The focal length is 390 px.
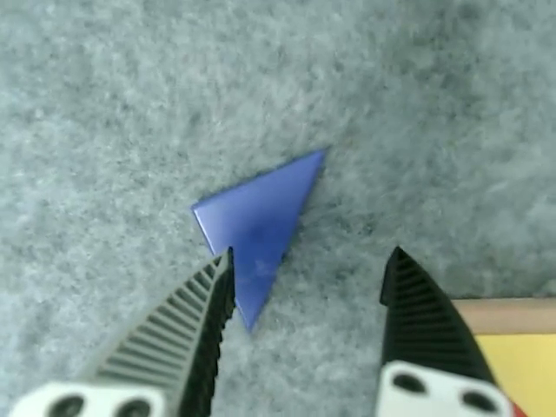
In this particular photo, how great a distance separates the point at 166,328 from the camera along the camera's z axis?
9.0 cm

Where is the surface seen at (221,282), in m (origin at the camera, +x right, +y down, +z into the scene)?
(-0.016, 0.020, 0.109)

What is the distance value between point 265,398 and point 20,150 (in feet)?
0.41

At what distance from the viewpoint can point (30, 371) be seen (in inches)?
5.66

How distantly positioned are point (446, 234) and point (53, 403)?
128 millimetres

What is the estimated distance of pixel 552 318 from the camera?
14.0 cm

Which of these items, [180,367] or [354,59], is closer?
[180,367]

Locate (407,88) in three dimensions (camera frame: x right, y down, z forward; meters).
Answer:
(0.045, -0.042, 0.136)

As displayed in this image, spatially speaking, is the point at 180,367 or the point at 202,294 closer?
the point at 180,367

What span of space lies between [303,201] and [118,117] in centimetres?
6.8

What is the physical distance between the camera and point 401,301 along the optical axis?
0.10 metres

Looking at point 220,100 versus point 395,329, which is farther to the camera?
point 220,100

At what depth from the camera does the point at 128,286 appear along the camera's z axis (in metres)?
0.14

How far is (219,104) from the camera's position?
133 millimetres

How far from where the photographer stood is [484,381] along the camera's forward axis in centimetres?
7.7

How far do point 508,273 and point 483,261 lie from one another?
11 mm

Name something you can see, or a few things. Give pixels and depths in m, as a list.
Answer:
- dark-blue triangle [259,221]: 0.132 m

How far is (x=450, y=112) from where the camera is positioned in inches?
5.43
